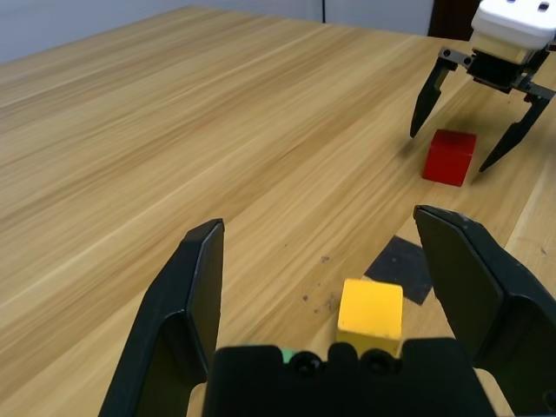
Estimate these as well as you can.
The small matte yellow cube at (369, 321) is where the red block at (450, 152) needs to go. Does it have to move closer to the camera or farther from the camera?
closer

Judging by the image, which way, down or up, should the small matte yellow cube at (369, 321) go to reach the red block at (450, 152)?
up

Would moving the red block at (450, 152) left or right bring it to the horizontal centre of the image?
left

